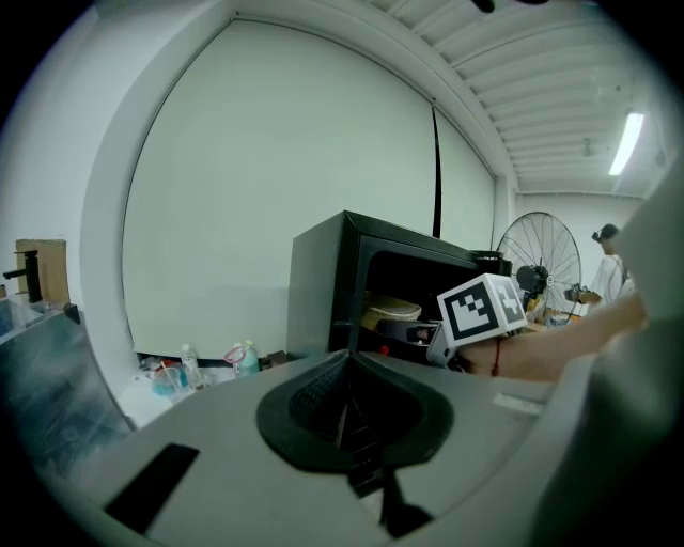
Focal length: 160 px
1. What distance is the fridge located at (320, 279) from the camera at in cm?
Roughly 18.9 cm.
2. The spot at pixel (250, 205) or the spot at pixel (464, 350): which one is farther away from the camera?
The spot at pixel (250, 205) is the more distant one.
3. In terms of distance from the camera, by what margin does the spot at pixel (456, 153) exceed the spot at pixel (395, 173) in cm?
About 34.0 cm further away.
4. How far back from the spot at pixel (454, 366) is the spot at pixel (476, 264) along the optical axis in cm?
I'd say 12.7 cm.
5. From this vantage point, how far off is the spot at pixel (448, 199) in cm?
Around 115.6 cm.
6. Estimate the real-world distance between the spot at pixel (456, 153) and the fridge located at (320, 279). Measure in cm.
About 198.3 cm, straight-line.
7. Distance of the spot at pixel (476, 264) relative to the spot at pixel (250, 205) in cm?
Best guess: 75.4 cm.
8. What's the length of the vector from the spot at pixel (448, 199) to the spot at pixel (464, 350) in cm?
My estimate is 143.3 cm.
